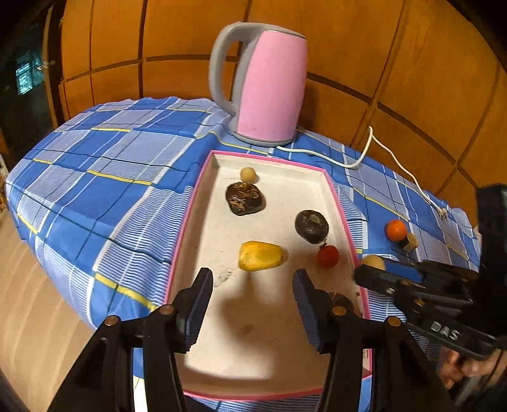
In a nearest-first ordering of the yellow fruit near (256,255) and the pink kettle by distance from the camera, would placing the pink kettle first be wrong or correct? wrong
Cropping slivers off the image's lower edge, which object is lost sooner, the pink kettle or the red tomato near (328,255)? the red tomato
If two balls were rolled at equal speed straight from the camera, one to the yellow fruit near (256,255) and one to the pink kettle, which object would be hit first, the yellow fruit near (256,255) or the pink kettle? the yellow fruit
